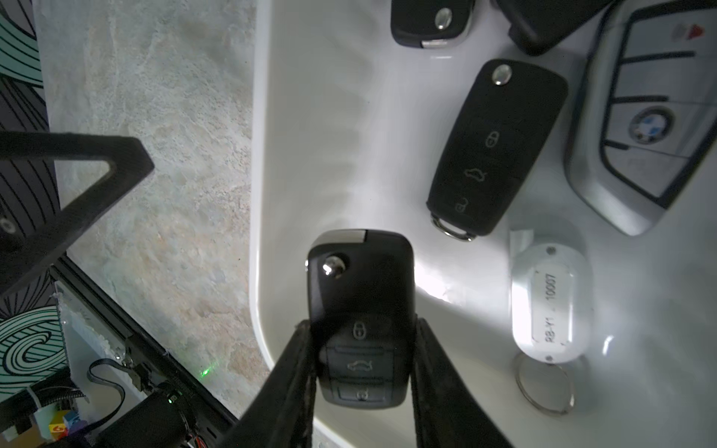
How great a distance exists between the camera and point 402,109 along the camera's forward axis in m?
0.124

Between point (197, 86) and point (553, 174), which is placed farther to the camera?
point (197, 86)

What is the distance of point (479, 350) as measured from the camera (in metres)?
0.131

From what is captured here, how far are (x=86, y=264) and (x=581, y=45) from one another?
0.469 metres

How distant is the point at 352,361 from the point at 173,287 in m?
0.223

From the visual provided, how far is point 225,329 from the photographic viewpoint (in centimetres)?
21.4

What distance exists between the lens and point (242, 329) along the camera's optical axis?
0.673 feet

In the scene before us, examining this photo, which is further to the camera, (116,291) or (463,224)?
(116,291)

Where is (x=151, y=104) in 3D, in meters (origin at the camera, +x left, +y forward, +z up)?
(0.167, 0.200, 0.087)

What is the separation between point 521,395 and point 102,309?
45.0 cm

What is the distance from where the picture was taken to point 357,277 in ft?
0.277

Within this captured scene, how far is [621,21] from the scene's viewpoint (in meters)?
0.084

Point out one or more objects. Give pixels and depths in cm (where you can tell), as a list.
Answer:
- storage box [329, 135]
- silver key [652, 116]: 8.5 cm
- white tag [551, 302]: 10.9 cm
- black car key [360, 295]: 8.6 cm

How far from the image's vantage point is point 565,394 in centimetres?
11.8

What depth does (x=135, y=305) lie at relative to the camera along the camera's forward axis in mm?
264

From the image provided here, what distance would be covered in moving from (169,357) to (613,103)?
38.4 cm

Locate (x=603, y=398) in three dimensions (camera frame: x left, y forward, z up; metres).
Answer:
(-0.108, 0.113, -0.074)

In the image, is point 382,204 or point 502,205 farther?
point 382,204
